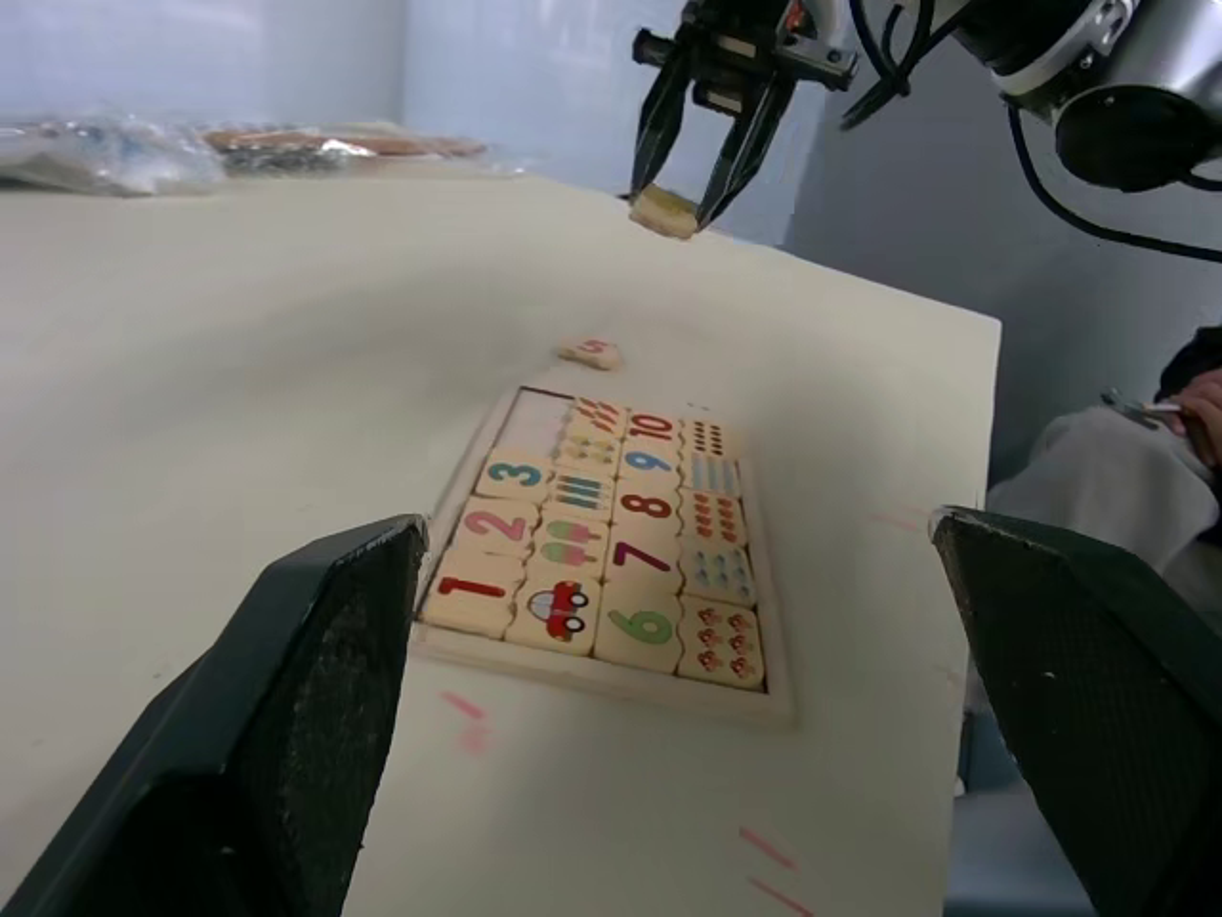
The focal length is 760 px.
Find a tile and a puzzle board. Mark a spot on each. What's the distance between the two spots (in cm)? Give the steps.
Tile: pixel (493, 526), depth ≈ 27.8 cm
Puzzle board: pixel (596, 564), depth ≈ 27.2 cm
Offset across the image ≈ 4.0 cm
Depth offset = 27.8 - 27.2 = 0.6 cm
Total distance = √(offset across the image² + depth offset²) = √(4.0² + 0.6²) = 4.0 cm
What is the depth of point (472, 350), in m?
0.416
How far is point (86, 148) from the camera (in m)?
0.519
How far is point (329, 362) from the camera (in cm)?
36.8
